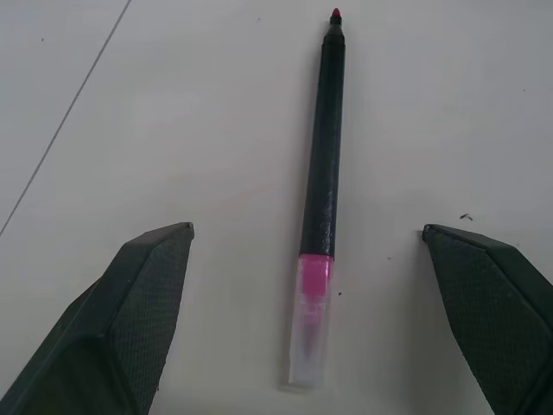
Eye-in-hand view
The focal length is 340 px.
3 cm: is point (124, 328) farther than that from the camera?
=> Yes
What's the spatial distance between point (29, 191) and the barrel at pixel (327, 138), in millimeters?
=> 132 mm
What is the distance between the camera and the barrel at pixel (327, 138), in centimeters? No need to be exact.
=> 11 cm
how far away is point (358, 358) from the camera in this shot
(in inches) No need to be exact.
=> 4 in
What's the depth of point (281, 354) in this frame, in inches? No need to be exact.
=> 4 in
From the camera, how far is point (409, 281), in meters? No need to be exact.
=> 0.10 m
